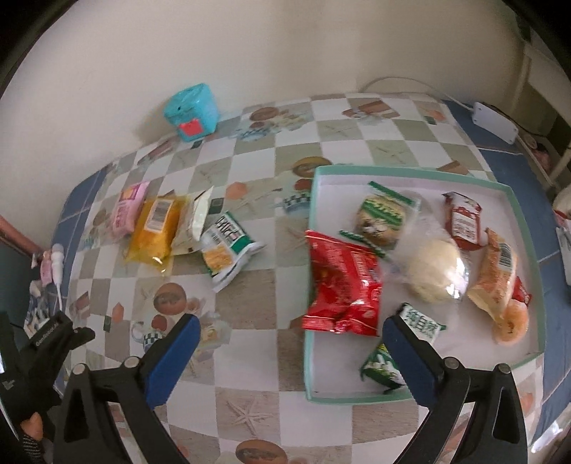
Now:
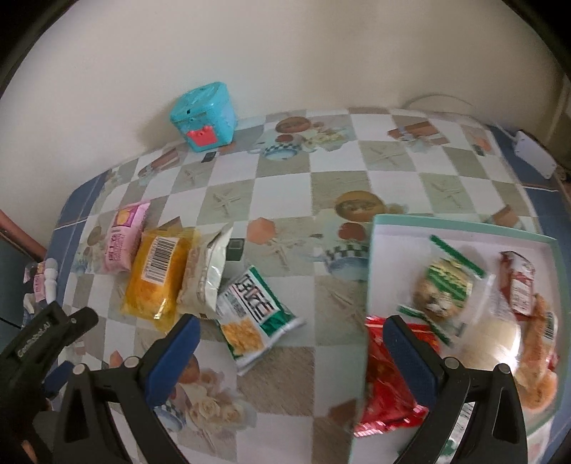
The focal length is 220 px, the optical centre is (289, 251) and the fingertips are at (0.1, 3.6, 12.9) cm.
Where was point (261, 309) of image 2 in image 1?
[231, 236]
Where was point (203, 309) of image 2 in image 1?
[191, 243]
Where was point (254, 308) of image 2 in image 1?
[227, 236]
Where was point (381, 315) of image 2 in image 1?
[319, 231]
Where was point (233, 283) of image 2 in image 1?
[213, 223]
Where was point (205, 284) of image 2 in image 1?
[192, 223]
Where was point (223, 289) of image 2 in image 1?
[206, 229]
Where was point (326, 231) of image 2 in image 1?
[285, 186]
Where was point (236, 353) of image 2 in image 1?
[214, 273]
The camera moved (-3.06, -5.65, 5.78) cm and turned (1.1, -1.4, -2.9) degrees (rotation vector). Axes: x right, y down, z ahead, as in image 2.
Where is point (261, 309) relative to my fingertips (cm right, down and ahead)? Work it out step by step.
Same point in image 1: (231, 236)
Lens distortion: small
Corrected for the turn = (231, 236) rotated by (-1.1, 1.4, 2.9) degrees = (237, 238)
Shift in y = 238 - 309 = -71 px
Pixels from centre = 238 - 251 = -13 px
Depth = (focal length · move down - pixels from centre · move ahead) / shift = (220 · (-5.65) - (-13) · 5.78) / (-71) = (-1243 - (-75.14)) / (-71) = -1167.86 / (-71) = 16.4 cm
Right of the camera ≈ -2.2 cm
Down from the camera ≈ 4.4 cm
Offset = (right, down, depth) - fingertips = (-2.2, 4.4, 16.4) - (0.1, 3.6, 12.9) = (-2.3, 0.8, 3.5) cm
Between the fingers? no
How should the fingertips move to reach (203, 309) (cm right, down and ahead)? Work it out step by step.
Same point in image 1: (191, 243)
Lens distortion: too large to triangulate
Depth ≈ 16.3 cm
Right of the camera ≈ -6.9 cm
Down from the camera ≈ 4.7 cm
Offset = (right, down, depth) - fingertips = (-6.9, 4.7, 16.3) - (0.1, 3.6, 12.9) = (-7.0, 1.1, 3.4) cm
Between the fingers? no
